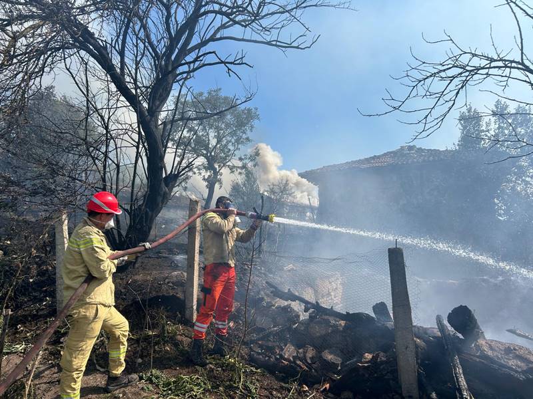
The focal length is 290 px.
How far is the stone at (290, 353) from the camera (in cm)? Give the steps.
Endpoints: (294, 346), (284, 358)
Actual span ≈ 25.3 cm
Apparent span = √((294 − 284)² + (358 − 346)²) = 16 px
Distance = focal length × actual span / apparent span = 290 × 25.3 / 16 = 458.6 cm
